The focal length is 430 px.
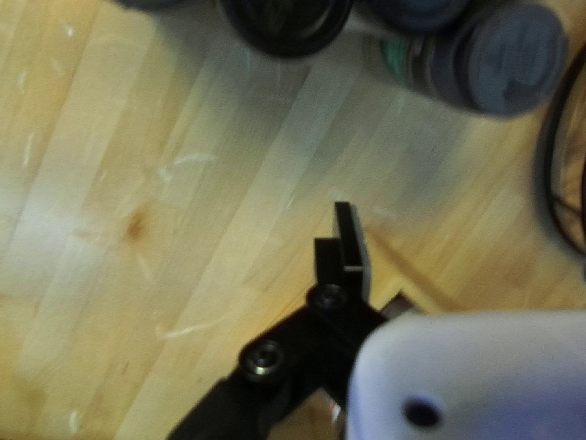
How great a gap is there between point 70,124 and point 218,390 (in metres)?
0.200

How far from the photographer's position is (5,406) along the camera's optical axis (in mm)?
309

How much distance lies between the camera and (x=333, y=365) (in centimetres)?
11.5

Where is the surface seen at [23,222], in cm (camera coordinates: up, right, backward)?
(-0.2, -16.0, -25.9)

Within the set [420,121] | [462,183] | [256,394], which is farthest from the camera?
[462,183]

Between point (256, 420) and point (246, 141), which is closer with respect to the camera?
point (256, 420)

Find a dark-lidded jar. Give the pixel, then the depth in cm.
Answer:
[512, 61], 15.5 cm

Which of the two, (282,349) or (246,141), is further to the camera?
(246,141)

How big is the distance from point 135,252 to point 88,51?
123 millimetres

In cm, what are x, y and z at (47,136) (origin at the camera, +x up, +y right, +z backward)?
(4.7, -13.7, -24.2)

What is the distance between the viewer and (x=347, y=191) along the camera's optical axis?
11.47 inches

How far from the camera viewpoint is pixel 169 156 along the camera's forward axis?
259mm

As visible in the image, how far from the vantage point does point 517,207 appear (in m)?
0.325

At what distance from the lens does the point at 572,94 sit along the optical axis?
0.890ft

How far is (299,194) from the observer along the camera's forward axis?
0.286 metres

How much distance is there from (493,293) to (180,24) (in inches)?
12.23

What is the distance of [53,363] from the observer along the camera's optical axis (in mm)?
303

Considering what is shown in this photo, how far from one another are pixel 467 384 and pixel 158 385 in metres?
0.301
